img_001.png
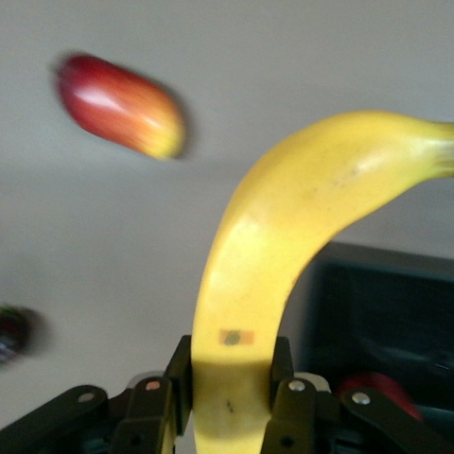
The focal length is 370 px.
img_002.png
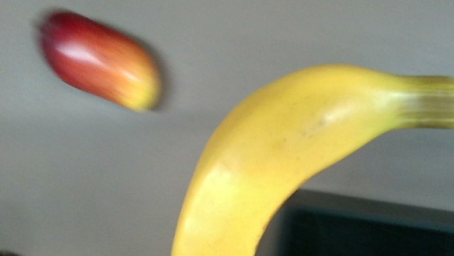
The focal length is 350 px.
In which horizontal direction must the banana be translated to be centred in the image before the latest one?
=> left
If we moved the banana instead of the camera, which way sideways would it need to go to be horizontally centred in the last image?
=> left
